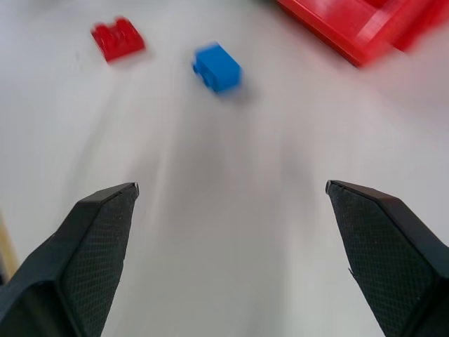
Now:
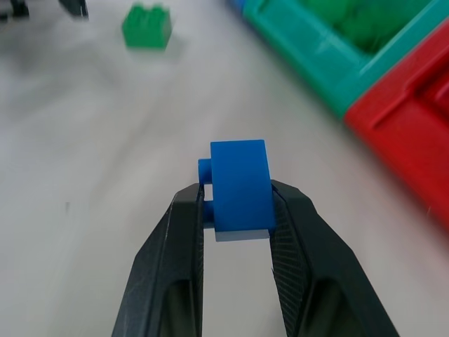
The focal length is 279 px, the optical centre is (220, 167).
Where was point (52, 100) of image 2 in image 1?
[33, 11]
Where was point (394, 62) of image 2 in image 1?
out of view
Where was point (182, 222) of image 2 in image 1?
on the gripper
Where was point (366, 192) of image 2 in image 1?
[267, 34]
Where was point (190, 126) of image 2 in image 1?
[145, 15]
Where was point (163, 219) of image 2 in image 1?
on the gripper
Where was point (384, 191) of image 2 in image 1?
[278, 33]
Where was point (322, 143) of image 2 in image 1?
[238, 13]
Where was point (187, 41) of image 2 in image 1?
out of view
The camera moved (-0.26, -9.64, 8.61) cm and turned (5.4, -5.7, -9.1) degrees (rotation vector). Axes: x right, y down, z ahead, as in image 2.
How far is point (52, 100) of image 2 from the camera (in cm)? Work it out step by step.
Same point in image 1: (33, 11)
Lens distortion: small
With the camera's turn undone = (33, 11) rotated by (-5.4, 5.7, 9.1) degrees = (100, 29)
Shift in y = 29 - 100 = -71 px
Pixels from centre = 29 - 167 = -138 px
Depth = (focal length * move down - pixels from centre * move ahead) / shift = (279 * (-9.64) - (-138) * 8.61) / (-71) = (-2689.56 - (-1188.18)) / (-71) = -1501.38 / (-71) = 21.1 cm
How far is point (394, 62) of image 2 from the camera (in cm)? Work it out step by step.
Same point in image 1: out of view, so can't triangulate
Estimated depth ≈ 13.4 cm
